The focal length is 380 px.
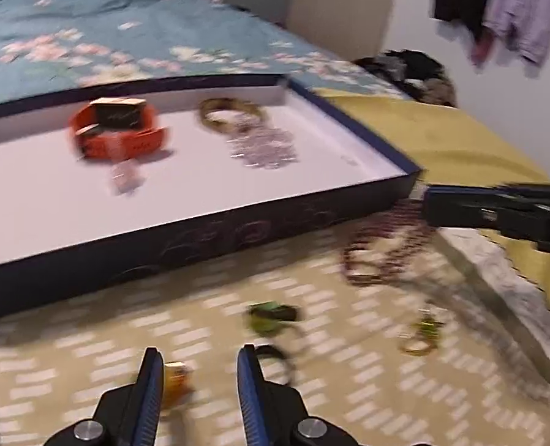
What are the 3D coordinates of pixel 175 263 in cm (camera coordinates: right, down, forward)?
(-4.8, 1.9, 17.8)

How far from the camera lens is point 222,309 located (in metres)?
0.17

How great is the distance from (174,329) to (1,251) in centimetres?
10.3

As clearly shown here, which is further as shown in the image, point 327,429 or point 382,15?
point 382,15

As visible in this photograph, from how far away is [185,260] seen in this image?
0.18 metres

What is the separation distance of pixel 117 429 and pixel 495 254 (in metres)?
0.29

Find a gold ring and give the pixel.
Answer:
(419, 339)

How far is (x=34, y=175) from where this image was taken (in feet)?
0.69

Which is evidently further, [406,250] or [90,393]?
[406,250]

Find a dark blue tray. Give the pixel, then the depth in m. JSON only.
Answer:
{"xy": [49, 284], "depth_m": 0.138}

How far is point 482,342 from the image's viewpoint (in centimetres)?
19.5

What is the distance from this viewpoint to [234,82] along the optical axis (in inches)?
13.60

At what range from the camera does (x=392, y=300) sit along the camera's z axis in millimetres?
202

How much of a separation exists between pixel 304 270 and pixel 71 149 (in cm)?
18.3

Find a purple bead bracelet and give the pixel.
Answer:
(386,249)

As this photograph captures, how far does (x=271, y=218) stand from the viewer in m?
0.20

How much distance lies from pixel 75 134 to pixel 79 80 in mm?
321

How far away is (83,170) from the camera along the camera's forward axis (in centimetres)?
22.4

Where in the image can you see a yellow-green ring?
[268, 320]

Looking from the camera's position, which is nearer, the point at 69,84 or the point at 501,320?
the point at 501,320

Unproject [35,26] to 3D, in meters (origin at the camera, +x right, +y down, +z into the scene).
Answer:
(-0.564, -0.522, 0.715)
